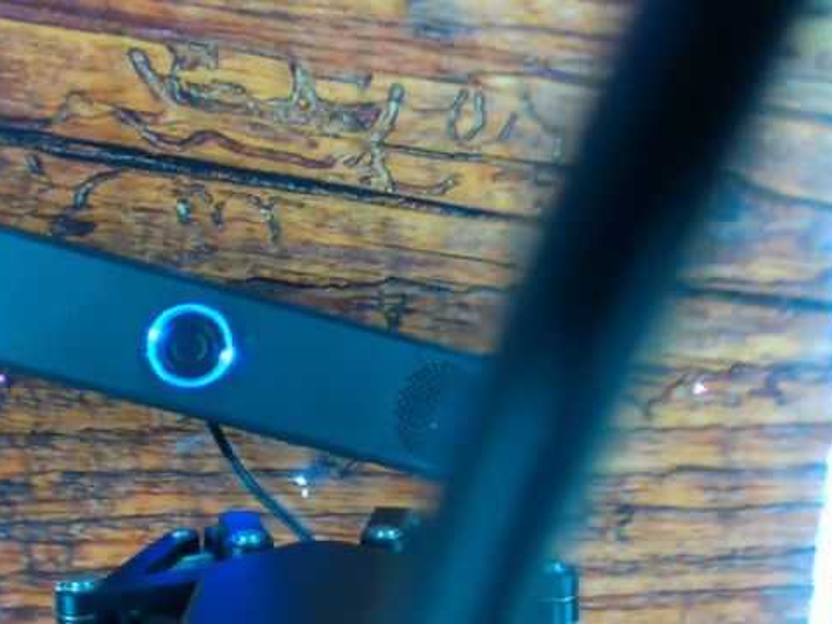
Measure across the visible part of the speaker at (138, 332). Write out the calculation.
Physical size ≈ 5.8 cm
Opposite edges: (121, 397), (156, 266)
Size in pixels = √((156 - 121)² + (397 - 266)²) = 136 px
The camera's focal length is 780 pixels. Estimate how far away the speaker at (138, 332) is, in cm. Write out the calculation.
Depth = focal length · physical size / size in pixels = 780 · 5.8 / 136 = 33.3 cm
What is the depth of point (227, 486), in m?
0.397
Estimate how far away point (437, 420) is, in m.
0.344
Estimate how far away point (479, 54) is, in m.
0.393
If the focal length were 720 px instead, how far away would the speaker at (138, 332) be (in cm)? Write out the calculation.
Depth = focal length · physical size / size in pixels = 720 · 5.8 / 136 = 30.7 cm
